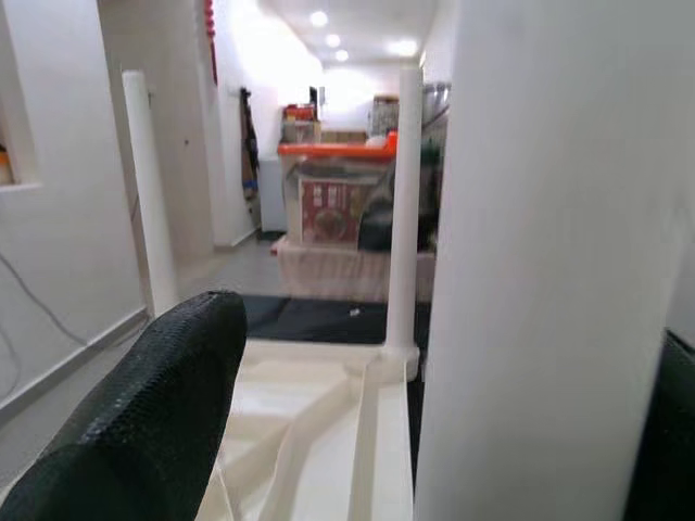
Query: Need to know the nearer one: the red-and-white panel located at (332, 212) or the spot at (376, 468). Tell me briefly.
Result: It's the spot at (376, 468).
Query: Quick one: depth of the spot at (341, 215)? Round it. Tell me briefly.
Result: I'd say 123 cm.
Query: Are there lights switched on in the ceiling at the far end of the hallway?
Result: Yes, several ceiling lights are switched on.
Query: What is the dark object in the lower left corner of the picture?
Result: It is a black gripper finger with a textured surface.
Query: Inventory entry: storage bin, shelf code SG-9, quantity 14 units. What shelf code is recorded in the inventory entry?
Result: Shelf code SG-9
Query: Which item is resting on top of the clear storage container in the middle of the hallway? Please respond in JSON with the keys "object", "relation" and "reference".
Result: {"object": "orange lid", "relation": "on", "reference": "clear storage container"}
